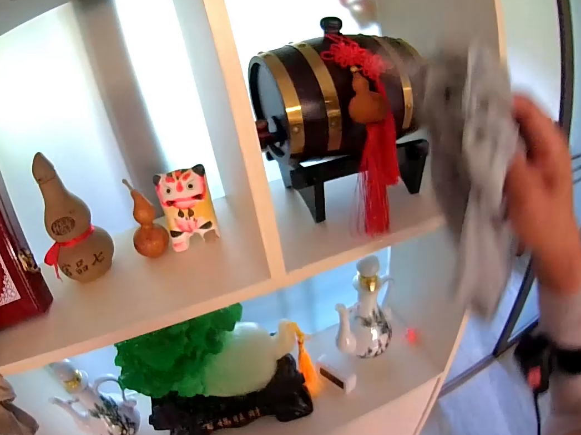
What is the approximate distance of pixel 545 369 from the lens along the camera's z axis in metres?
0.227

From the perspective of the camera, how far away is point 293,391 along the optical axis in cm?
57.2

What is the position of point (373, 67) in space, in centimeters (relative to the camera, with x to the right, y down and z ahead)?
(9.1, -16.1, 33.4)

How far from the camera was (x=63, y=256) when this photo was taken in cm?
35.3

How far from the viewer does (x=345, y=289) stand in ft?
2.527

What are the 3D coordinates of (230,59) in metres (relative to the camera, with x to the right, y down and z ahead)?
(-0.042, -0.122, 0.240)

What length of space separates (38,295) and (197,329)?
9.03 inches

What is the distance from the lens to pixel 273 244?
0.330m

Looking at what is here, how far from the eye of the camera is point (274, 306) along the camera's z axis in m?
0.708

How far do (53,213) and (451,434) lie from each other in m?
1.727

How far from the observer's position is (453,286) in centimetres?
26.8

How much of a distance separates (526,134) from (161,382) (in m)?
0.526

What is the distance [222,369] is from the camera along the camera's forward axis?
1.569ft

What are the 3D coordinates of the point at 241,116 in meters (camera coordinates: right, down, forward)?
(-0.037, -0.081, 0.261)

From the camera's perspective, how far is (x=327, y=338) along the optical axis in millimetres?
785

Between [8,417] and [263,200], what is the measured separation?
40.1 cm
